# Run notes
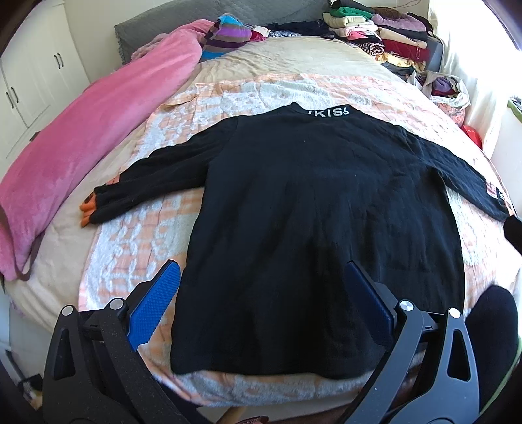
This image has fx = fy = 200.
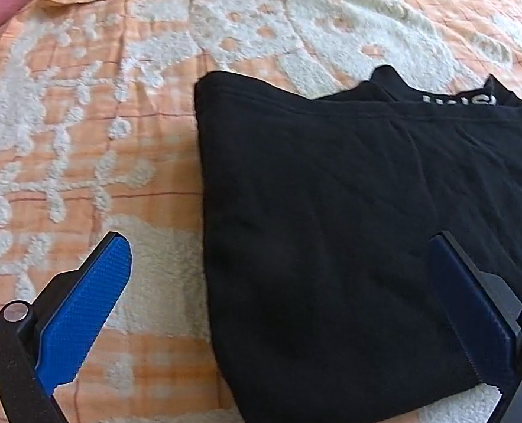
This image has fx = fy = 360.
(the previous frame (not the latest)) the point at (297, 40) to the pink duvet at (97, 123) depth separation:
26.5 inches
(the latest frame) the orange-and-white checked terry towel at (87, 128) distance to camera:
9.9 inches
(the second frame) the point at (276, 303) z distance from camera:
7.0 inches
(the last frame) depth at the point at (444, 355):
7.0 inches
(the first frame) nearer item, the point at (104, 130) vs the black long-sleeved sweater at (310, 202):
the black long-sleeved sweater at (310, 202)
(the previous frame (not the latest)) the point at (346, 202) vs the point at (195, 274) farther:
the point at (346, 202)
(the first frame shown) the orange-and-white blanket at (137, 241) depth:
10.2 inches
